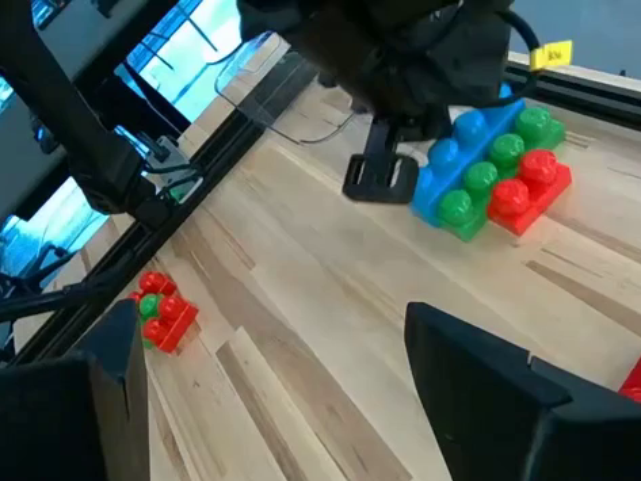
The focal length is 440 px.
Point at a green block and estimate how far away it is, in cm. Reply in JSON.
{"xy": [464, 202], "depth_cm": 36.5}
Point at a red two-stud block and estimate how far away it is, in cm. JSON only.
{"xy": [166, 327], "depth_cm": 51.9}
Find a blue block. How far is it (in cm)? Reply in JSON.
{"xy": [458, 151], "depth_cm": 38.4}
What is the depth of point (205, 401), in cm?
46.5
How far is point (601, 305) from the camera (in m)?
0.31
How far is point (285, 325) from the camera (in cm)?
45.3
